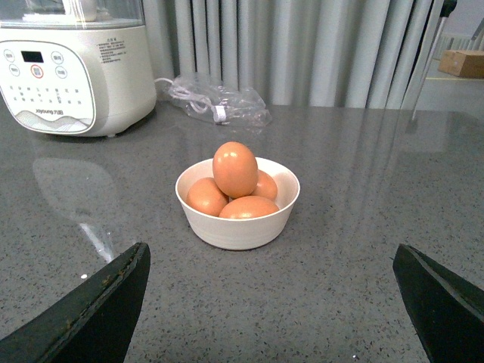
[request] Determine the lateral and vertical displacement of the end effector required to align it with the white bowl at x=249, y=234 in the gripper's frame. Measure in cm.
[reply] Move 0.2 cm left and 9.6 cm down.
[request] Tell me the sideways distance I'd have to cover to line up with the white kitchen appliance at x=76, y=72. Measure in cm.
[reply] Probably 24.3 cm left.
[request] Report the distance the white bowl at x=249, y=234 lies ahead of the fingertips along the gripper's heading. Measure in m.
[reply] Approximately 0.128 m.
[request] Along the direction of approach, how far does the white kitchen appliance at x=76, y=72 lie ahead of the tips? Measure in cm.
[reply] Still 36.8 cm.
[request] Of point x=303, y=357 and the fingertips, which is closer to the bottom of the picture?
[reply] Point x=303, y=357 is closer to the bottom edge than the fingertips.
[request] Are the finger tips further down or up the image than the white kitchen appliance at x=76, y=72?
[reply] The finger tips are further down in the image.
